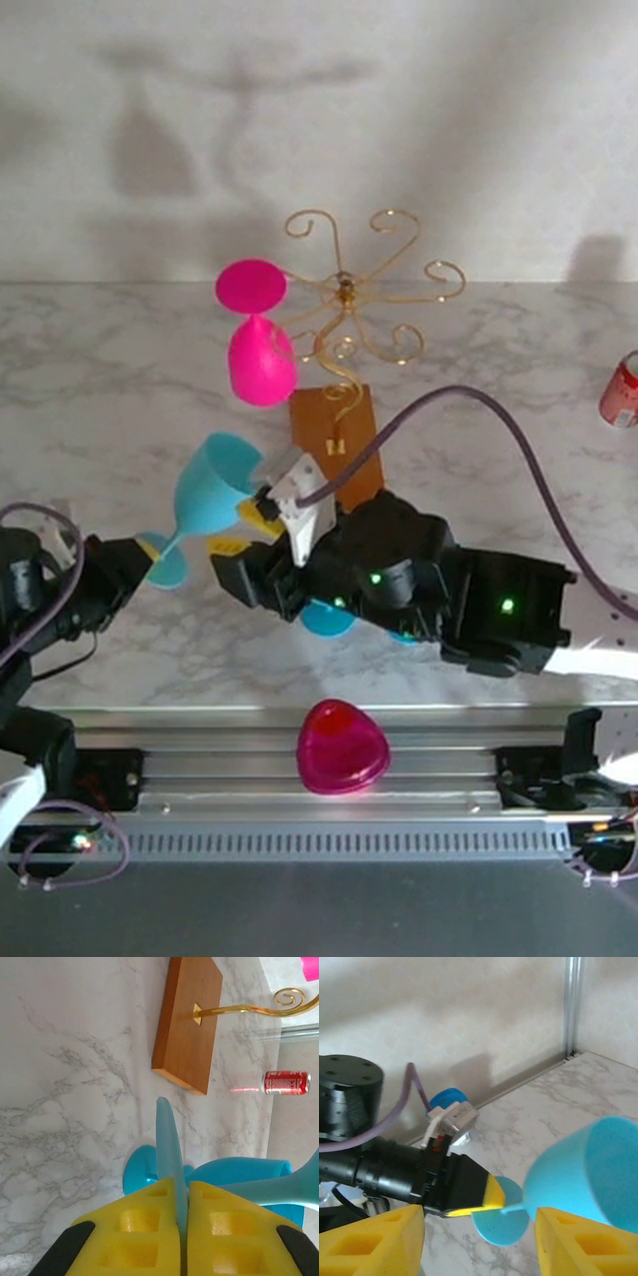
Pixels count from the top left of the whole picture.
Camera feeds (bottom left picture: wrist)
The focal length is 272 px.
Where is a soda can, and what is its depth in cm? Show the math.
Location: (285, 1082)
Endpoints: (263, 1082), (308, 1082)
Apparent size = 308 - 263 = 45 px
True size: about 11.4 cm
Distance from the camera = focal length * true size / apparent size = 272 * 11.4 / 45 = 68.9 cm
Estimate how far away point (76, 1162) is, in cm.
25.2
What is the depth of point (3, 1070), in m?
0.20
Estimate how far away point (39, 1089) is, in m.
0.22
